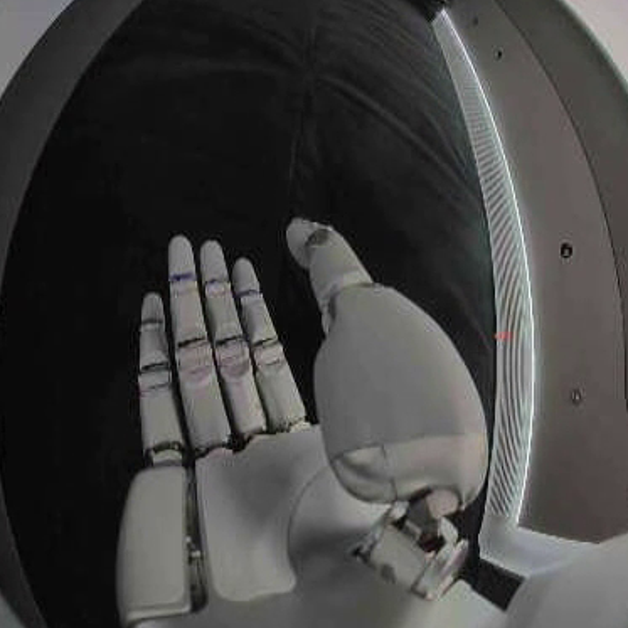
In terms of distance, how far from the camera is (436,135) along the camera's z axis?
1146mm

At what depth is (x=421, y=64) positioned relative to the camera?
126.8 cm

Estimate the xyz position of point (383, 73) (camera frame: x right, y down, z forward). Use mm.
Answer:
(411, -1114, 989)

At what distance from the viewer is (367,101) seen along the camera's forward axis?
888 millimetres

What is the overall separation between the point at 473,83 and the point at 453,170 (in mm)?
1141

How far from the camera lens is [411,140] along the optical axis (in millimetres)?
1001

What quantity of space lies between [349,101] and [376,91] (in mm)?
254

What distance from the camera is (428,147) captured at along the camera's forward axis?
107.0 cm

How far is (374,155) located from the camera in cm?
84.9

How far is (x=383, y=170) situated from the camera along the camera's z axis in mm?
868

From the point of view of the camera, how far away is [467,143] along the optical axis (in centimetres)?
137.2

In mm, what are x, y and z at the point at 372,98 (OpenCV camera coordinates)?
(301, -859, 910)

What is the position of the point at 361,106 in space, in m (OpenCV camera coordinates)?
(0.223, -0.763, 0.862)

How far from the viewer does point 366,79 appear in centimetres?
91.1

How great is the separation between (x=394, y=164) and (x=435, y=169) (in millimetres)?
361
